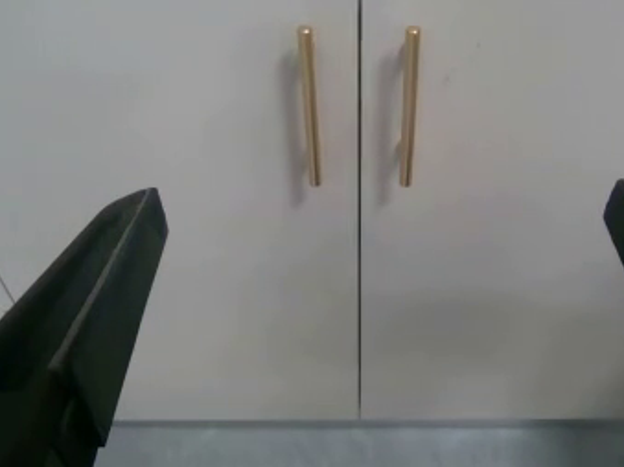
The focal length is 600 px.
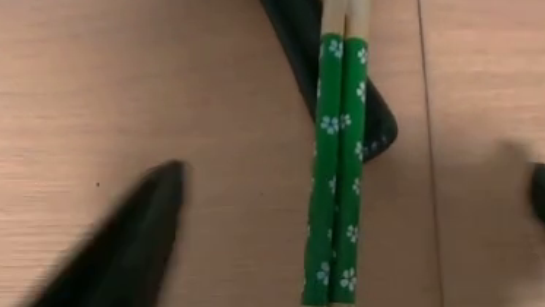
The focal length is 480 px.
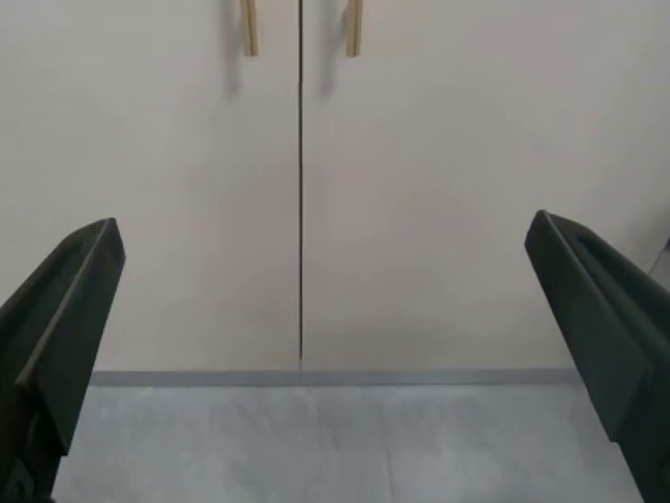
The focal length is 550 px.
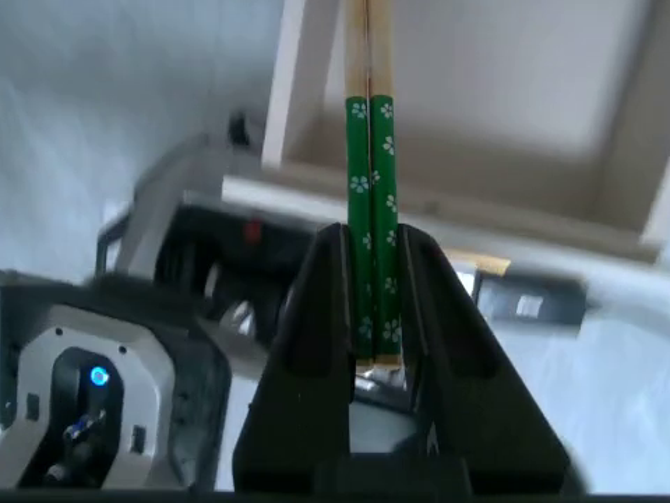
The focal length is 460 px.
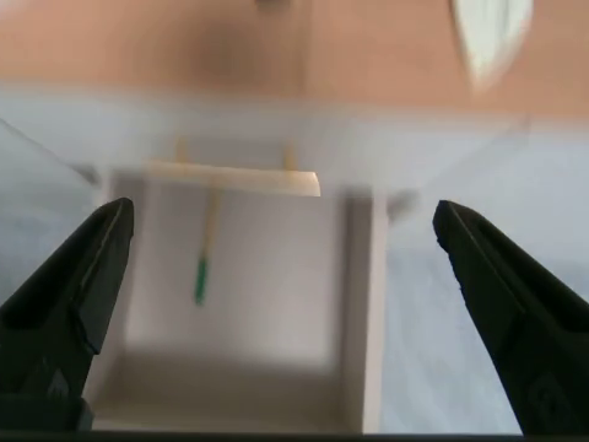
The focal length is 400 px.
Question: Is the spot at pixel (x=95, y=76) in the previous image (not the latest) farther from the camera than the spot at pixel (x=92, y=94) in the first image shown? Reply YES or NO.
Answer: YES

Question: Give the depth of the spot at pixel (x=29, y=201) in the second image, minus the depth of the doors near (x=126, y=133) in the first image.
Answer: -36.6 centimeters

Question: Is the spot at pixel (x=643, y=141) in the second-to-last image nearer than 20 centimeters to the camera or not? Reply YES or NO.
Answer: NO

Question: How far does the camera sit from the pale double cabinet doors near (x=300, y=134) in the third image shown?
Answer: Roughly 48.8 centimeters

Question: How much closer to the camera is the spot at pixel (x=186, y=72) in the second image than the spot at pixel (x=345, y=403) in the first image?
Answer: 66.0 centimeters

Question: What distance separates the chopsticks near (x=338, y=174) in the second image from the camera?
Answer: Roughly 12.3 centimeters

